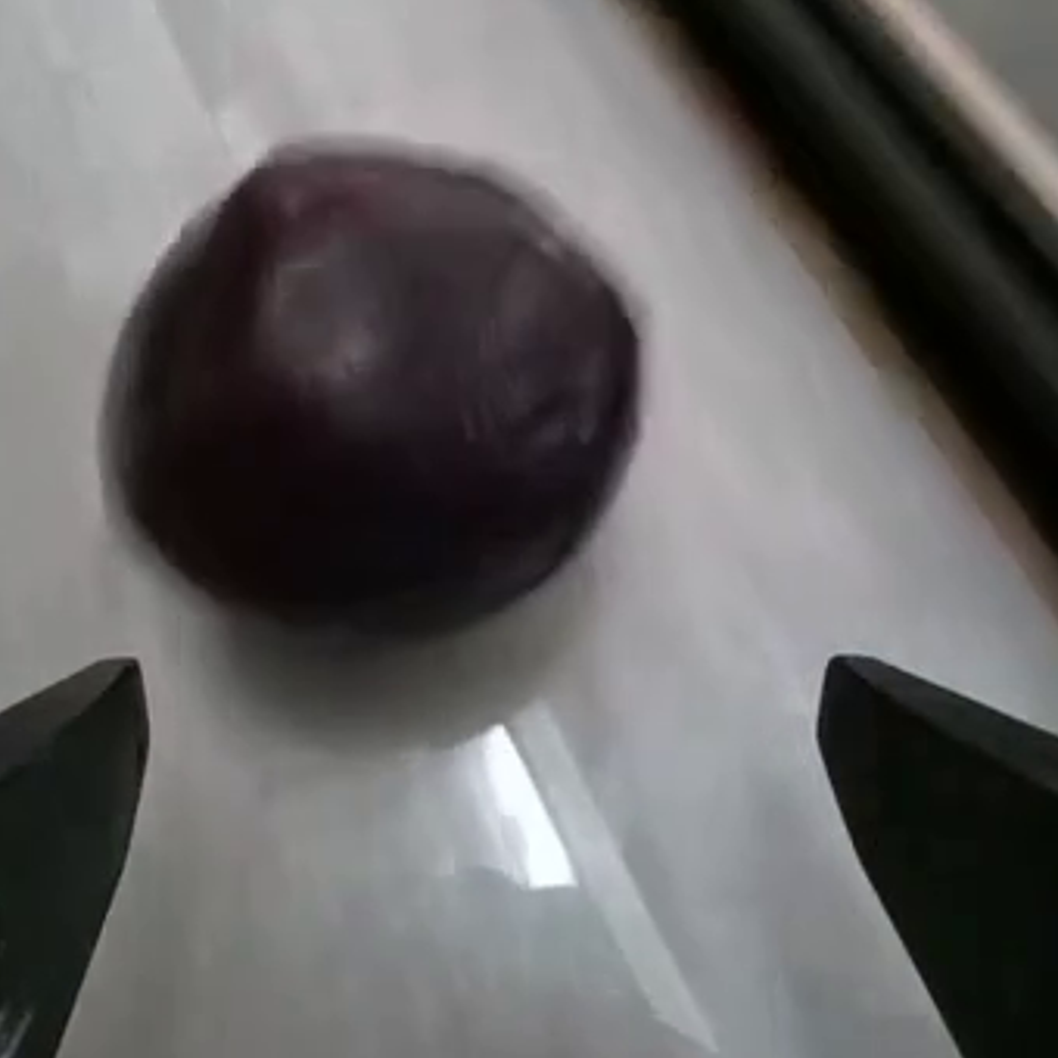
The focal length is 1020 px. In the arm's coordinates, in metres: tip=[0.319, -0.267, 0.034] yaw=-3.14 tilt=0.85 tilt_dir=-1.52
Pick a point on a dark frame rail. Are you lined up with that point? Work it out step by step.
Dark frame rail: at (1003, 315)
Where the gripper would land if lowered vertically: (480, 826)
Error right in the picture ≈ 0.096 m
Error up in the picture ≈ 0.085 m
Picture right, in the arm's axes = (cos(yaw), sin(yaw)) = (cos(-3.14), sin(-3.14)) = (-1.000, -0.002)
Picture up, in the arm's axes = (-sin(yaw), cos(yaw)) = (0.002, -1.000)
Move = error right × picture right + error up × picture up = 0.096 × (-1.000, -0.002) + 0.085 × (0.002, -1.000) = (-0.096, -0.085) m
Target = tip + move = (0.319, -0.267) + (-0.096, -0.085) = (0.223, -0.352) m
Distance to move = √((-0.096)² + (-0.085)²) = 0.128 m
Lined up (within 0.02 m)? 0.128 ≥ 0.02, so no
